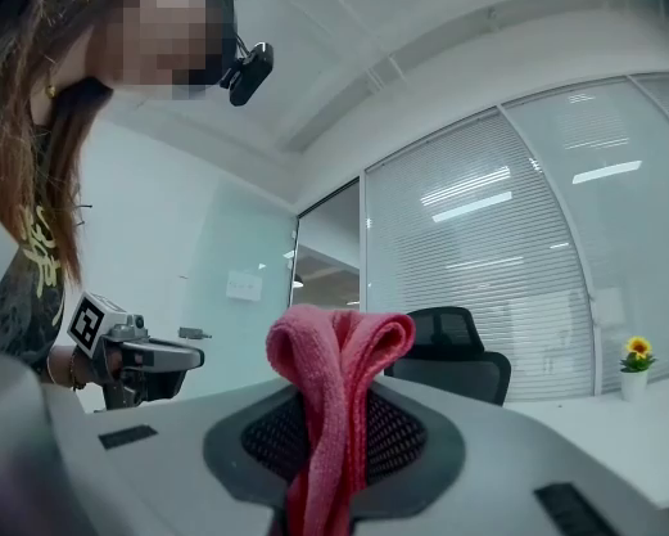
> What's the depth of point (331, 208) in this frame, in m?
1.92 meters
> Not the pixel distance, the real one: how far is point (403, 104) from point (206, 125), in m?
2.01 meters
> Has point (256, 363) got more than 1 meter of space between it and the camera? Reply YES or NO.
YES
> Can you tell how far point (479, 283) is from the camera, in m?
0.74 meters
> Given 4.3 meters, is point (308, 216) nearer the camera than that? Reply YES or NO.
YES
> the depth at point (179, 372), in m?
0.19 meters
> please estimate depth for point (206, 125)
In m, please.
1.62 meters
